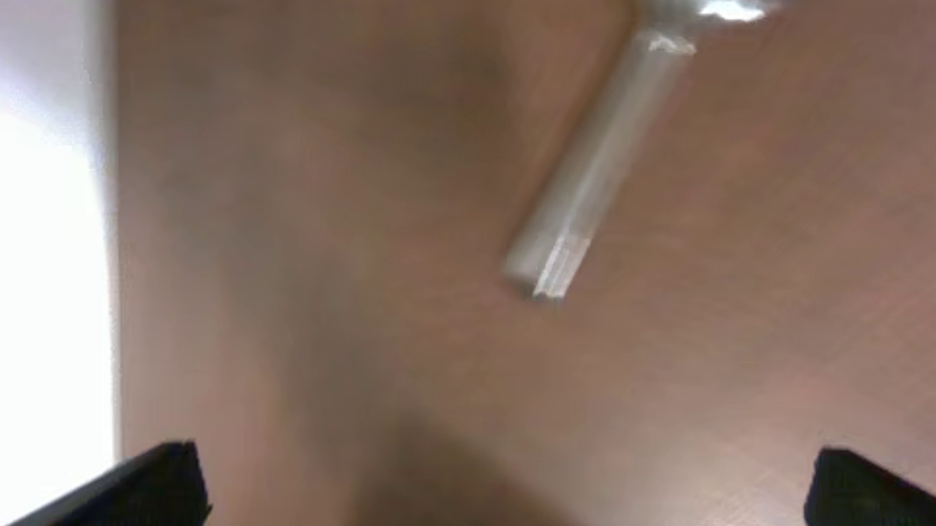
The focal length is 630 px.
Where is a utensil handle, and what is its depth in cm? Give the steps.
Location: (552, 243)
Endpoints: (572, 146), (623, 174)
Size in pixels = √((623 − 572)² + (174 − 146)²) = 58 px
True size ≈ 2.0 cm
Depth = focal length × true size / size in pixels = 630 × 2.0 / 58 = 21.7 cm
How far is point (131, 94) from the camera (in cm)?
32.0
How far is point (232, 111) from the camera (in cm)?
29.1
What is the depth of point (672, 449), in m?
0.259
